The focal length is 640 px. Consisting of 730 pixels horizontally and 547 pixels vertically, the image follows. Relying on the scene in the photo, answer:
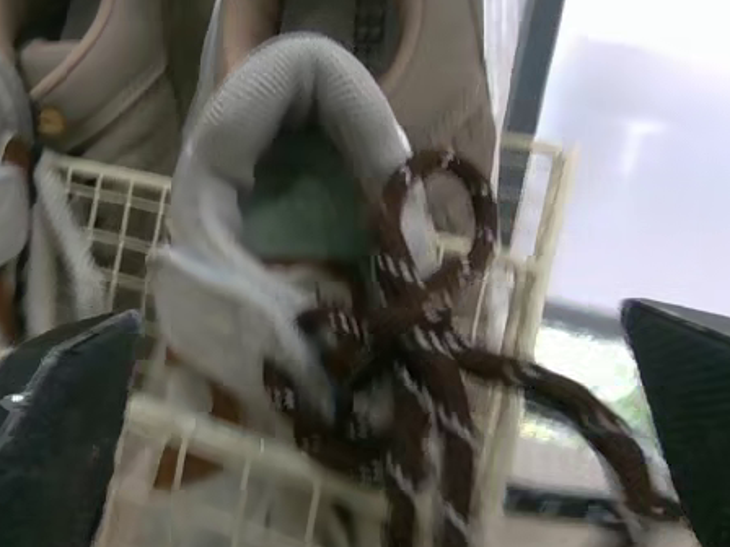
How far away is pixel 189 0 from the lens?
9.10 inches

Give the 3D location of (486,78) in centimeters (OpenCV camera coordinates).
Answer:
(3.4, -5.5, 18.4)

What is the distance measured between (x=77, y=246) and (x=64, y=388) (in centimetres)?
14.3

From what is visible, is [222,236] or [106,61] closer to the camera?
[222,236]

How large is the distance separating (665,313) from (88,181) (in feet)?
0.603

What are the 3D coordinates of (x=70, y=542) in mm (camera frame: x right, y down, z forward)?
(-34, 31, 73)

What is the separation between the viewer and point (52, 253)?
0.199m

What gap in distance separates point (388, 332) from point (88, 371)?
51 mm

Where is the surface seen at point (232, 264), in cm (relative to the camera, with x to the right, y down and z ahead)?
(-2.6, -0.2, 12.5)

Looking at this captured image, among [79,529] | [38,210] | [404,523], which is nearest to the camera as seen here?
[79,529]

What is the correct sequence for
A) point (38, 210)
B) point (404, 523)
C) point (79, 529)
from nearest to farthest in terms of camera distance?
point (79, 529) → point (404, 523) → point (38, 210)

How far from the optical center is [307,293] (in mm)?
125

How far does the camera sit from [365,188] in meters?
0.133

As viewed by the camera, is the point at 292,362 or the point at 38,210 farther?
the point at 38,210

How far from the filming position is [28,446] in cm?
6.6

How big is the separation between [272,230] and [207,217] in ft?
0.049

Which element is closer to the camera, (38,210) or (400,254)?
(400,254)

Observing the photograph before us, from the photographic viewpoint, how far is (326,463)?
0.384ft

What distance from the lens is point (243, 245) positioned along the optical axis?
0.135 m

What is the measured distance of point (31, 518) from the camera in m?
0.065

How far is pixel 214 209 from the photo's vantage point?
129 millimetres

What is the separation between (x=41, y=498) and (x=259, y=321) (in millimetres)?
56
